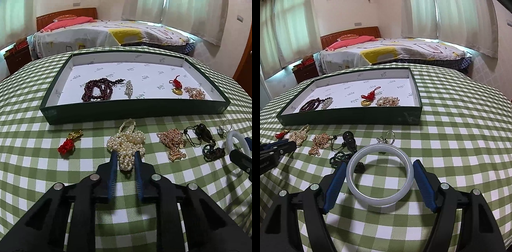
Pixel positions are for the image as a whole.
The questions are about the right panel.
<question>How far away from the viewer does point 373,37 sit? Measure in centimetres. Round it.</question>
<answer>That's 185 cm.</answer>
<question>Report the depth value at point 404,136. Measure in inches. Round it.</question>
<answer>It's roughly 7 in from the lens.</answer>
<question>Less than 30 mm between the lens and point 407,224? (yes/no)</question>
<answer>no</answer>
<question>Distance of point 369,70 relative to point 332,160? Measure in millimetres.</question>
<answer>About 283 mm.</answer>
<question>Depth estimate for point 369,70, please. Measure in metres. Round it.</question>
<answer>That's 0.33 m.</answer>
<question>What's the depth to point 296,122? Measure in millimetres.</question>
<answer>Close to 209 mm.</answer>
